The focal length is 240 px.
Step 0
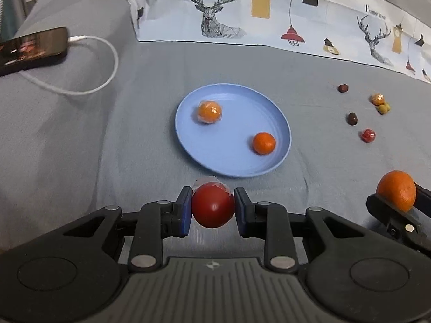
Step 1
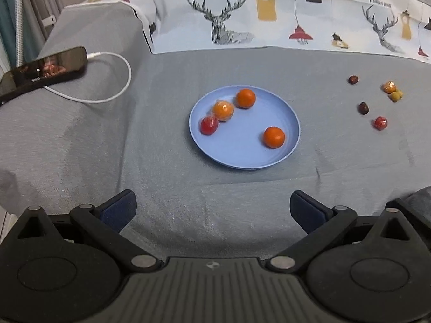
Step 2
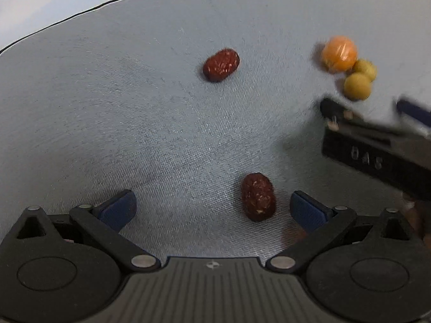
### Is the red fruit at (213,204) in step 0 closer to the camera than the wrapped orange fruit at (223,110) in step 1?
yes

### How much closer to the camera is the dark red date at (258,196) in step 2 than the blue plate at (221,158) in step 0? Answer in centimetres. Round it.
24cm

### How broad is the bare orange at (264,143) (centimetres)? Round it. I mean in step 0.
roughly 4cm

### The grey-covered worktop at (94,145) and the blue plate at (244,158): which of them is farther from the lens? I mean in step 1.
the blue plate

